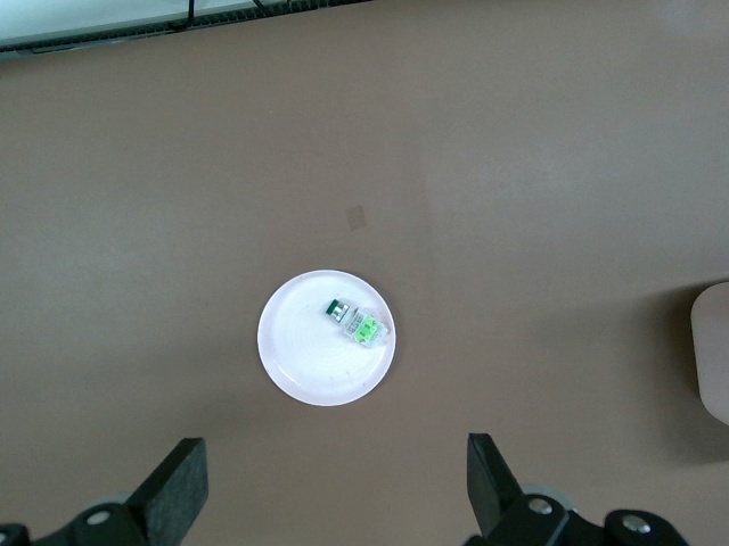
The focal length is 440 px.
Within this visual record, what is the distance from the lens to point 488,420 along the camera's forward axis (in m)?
0.617

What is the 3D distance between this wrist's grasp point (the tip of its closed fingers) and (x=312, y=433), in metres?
0.483

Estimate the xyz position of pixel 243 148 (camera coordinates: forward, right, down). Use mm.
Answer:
(599, -170, -176)

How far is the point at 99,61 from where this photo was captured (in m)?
0.593

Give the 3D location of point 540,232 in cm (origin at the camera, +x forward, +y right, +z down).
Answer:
(60.6, 23.7, -6.2)

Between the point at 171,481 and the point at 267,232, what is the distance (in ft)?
1.648

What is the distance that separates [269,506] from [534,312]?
462mm

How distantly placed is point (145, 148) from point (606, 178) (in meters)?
0.633

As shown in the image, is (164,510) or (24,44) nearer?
(164,510)

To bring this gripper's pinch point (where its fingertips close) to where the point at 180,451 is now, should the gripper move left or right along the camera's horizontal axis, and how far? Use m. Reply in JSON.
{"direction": "left", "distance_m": 0.049}

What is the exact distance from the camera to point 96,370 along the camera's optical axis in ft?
2.002

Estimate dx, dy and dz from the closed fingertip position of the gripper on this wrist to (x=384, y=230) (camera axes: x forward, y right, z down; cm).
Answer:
(44.1, 3.3, -12.7)

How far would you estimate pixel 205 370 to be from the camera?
611 millimetres

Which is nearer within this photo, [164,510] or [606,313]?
[164,510]

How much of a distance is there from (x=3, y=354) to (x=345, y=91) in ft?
1.957

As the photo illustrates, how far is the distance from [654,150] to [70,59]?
807 mm

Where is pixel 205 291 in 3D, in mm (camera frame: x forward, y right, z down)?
(607, -224, 19)

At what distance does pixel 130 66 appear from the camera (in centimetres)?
59.3

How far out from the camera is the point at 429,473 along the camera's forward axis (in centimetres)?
61.9

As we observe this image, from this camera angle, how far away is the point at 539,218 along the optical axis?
1.986ft

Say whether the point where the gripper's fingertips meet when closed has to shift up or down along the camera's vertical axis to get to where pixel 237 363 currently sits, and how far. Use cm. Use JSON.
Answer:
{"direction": "down", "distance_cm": 5.6}

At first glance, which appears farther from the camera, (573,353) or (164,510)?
(573,353)

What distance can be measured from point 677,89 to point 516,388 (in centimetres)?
46.6

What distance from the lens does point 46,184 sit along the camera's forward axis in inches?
23.60

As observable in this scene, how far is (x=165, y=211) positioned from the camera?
0.602 m
